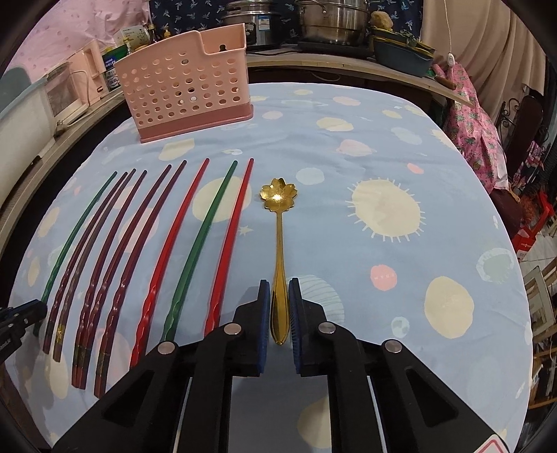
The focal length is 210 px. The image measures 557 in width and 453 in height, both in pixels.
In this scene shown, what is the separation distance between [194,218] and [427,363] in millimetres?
197

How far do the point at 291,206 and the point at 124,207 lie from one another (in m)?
0.172

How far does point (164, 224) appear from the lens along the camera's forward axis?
0.535 ft

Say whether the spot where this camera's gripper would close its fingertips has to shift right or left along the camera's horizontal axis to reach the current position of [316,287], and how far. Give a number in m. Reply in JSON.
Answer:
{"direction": "right", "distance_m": 0.021}

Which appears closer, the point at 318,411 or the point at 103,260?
the point at 318,411

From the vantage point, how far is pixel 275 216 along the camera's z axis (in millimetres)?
161

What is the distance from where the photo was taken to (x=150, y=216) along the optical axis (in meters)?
0.168

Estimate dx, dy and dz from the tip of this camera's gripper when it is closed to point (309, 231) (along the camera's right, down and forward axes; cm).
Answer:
(2.0, -3.8, 2.2)

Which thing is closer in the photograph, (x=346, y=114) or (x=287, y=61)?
(x=346, y=114)

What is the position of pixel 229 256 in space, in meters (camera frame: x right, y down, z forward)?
(-0.034, 0.015, 0.143)

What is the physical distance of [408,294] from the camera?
0.118m

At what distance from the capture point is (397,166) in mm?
192

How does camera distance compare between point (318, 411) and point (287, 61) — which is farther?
point (287, 61)

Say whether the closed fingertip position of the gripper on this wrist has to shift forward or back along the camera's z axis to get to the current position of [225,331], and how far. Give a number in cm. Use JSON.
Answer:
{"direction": "back", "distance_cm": 5.5}

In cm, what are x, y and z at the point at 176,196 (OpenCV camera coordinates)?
(-9.6, -3.5, 18.2)

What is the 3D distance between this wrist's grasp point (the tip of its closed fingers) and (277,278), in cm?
1.0

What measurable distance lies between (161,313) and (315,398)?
10.8cm

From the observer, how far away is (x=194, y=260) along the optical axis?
0.141 meters

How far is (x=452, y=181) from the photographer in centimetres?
17.9

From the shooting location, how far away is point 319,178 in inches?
7.19

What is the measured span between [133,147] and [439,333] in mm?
421

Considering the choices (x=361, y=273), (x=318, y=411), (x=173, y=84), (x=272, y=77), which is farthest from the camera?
(x=272, y=77)

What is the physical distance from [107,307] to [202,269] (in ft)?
0.292

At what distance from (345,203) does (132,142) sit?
1.128ft

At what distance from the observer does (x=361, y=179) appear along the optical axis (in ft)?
0.589

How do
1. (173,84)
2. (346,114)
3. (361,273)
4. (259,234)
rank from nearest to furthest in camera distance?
(361,273) → (259,234) → (173,84) → (346,114)

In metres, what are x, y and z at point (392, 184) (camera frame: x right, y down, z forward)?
(0.103, -0.045, 0.175)
